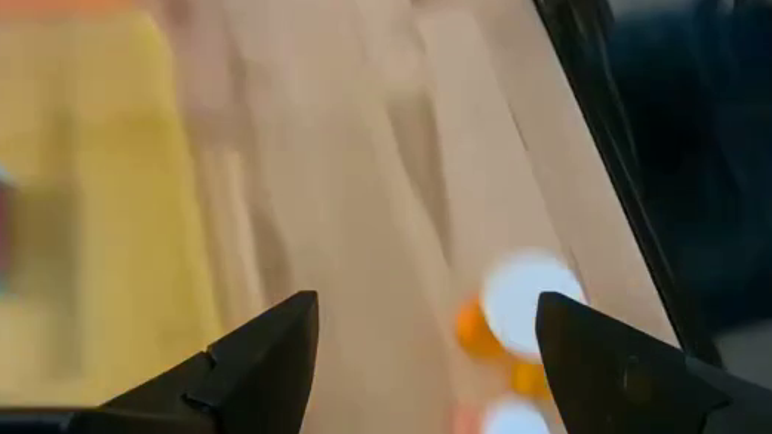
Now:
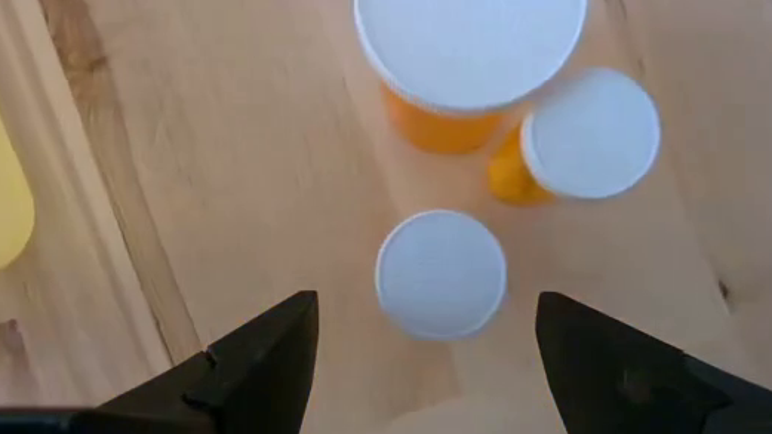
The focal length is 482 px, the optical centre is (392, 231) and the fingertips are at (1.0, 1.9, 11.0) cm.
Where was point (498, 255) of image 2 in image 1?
[540, 428]
